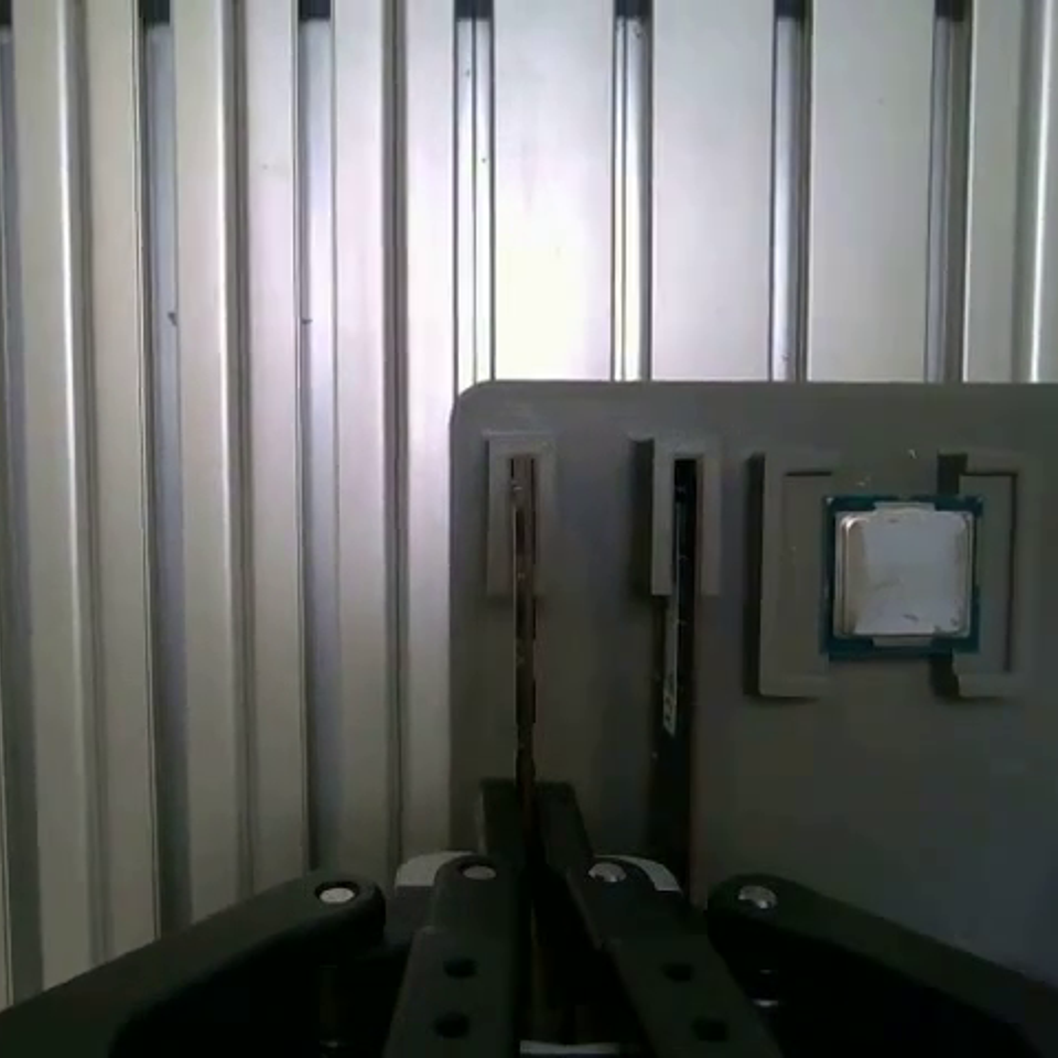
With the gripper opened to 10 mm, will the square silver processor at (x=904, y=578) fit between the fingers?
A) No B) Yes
A)
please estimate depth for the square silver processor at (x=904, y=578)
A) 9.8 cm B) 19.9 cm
B)
